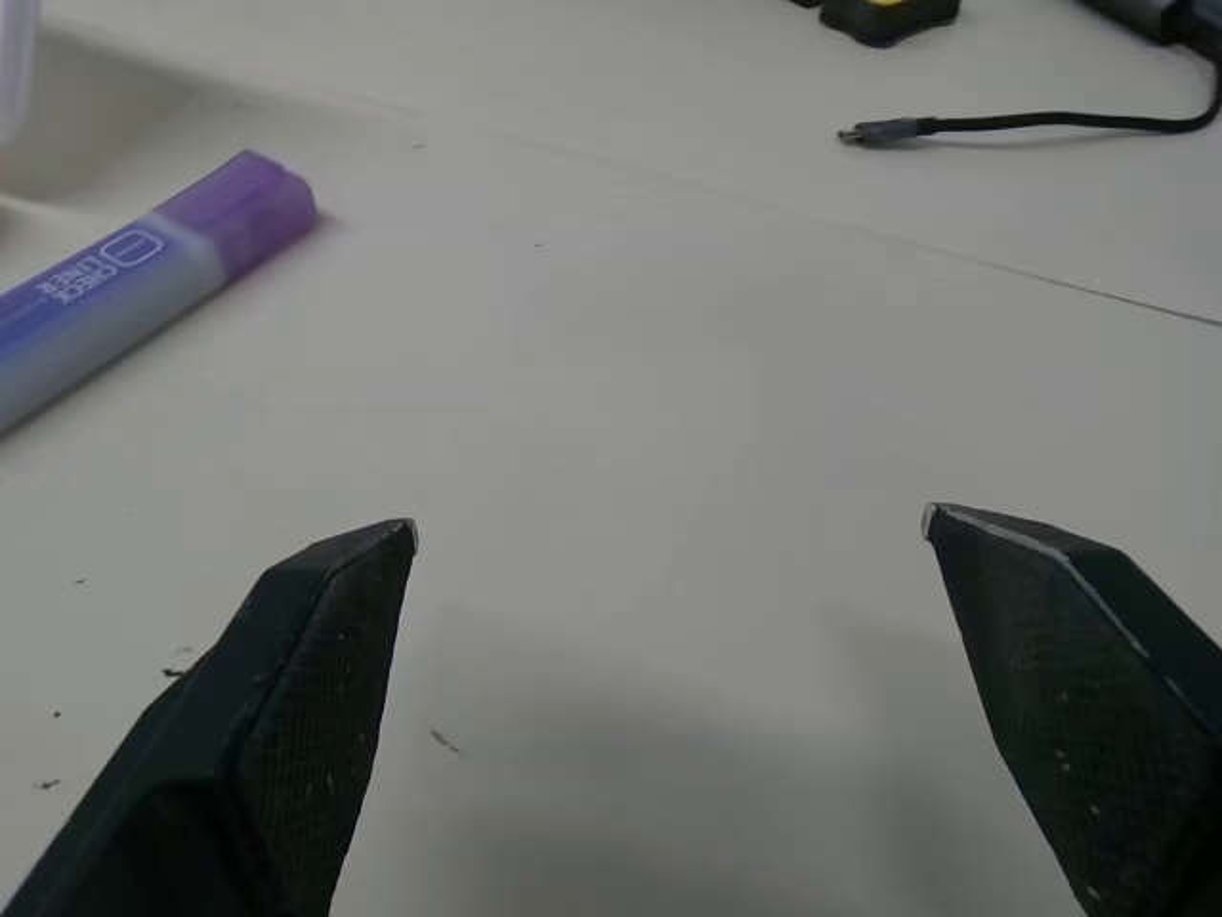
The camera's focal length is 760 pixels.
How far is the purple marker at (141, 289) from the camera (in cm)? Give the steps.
Physical size ~ 2.5 cm
Opposite edges: (107, 237), (163, 323)
Size in the image = sqrt((163 - 107)**2 + (323 - 237)**2) = 103 px
Depth = focal length * physical size / size in the image = 760 * 2.5 / 103 = 18.4 cm
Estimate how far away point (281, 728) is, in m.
0.063
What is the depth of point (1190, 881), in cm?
6.2
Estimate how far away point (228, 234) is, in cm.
20.4
